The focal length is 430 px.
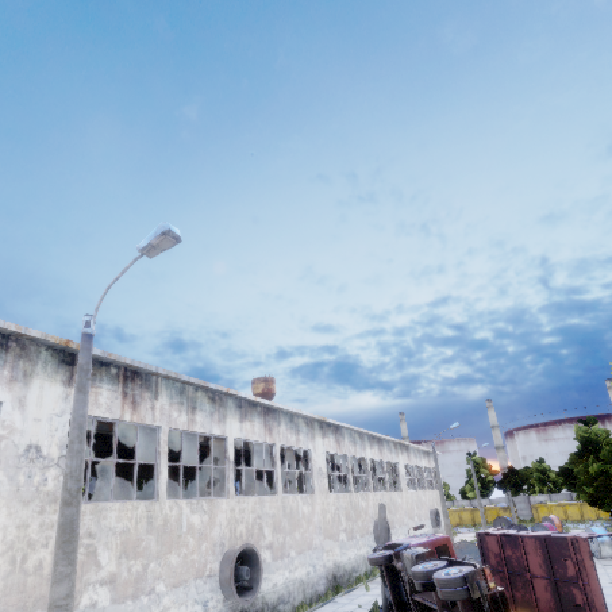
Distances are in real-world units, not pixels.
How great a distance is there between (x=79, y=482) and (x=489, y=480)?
77.4 metres

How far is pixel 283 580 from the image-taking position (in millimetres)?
19437

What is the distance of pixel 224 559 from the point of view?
16.2 metres

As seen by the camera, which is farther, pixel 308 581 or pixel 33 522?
pixel 308 581

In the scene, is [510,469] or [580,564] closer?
[580,564]

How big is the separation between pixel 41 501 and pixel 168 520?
15.9ft

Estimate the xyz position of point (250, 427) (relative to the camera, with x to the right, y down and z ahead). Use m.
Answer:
(-2.77, 6.11, 20.65)

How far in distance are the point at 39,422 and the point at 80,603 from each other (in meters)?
5.19

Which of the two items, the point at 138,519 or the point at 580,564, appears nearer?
the point at 138,519

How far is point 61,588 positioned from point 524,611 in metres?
18.3

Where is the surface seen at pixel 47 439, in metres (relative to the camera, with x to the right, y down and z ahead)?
(-7.40, 3.89, 11.70)

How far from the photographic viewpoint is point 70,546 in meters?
7.01

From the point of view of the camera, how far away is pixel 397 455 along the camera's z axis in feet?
134

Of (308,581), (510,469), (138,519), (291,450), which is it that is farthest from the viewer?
(510,469)

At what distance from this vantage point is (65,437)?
40.0ft

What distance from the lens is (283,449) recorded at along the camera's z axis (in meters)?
28.2

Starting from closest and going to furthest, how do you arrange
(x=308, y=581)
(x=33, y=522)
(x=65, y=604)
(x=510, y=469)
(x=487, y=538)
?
(x=65, y=604)
(x=33, y=522)
(x=487, y=538)
(x=308, y=581)
(x=510, y=469)

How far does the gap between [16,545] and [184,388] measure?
8.00 meters

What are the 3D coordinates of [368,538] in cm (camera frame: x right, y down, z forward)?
(436, 1670, 2948)

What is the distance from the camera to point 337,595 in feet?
74.9

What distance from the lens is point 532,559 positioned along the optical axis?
55.5ft

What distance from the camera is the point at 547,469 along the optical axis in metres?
69.7

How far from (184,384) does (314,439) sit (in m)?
11.7
